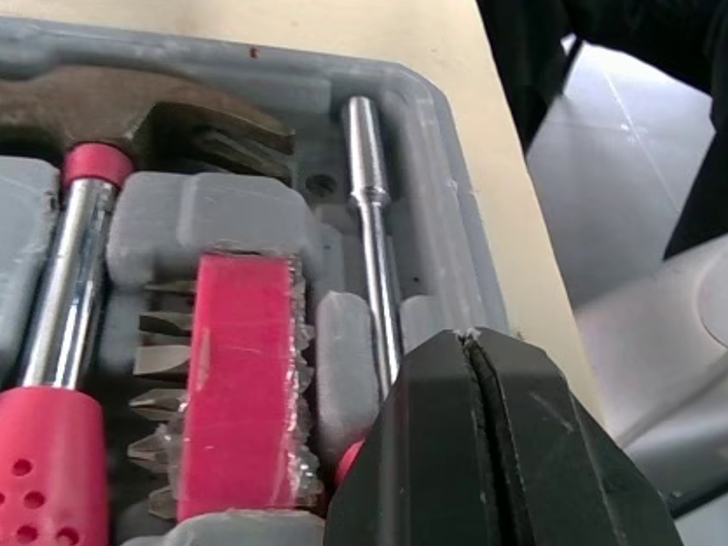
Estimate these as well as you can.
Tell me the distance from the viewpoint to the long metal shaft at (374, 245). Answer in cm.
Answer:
13.5
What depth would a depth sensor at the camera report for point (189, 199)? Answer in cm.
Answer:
12.8
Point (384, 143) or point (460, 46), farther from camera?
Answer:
point (460, 46)
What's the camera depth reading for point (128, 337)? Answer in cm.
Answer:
11.6
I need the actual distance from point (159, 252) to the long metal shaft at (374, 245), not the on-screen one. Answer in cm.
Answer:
4.0
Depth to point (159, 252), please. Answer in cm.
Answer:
12.1
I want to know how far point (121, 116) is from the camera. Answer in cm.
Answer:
13.9
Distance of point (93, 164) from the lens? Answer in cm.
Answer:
13.2
